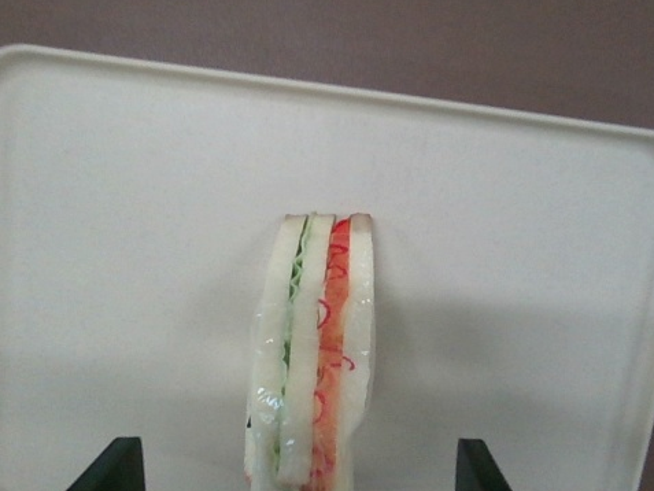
At what distance from the camera does pixel <507, 264> appear?
Options: 72.2 cm | 45.2 cm | 28.3 cm
-> 28.3 cm
How far into the scene is pixel <498, 350>, counting from the camera?
Options: 58.6 cm | 28.8 cm | 14.1 cm
-> 28.8 cm
Quick one: depth of pixel <8, 192>?
Options: 58.5 cm | 28.6 cm
-> 28.6 cm
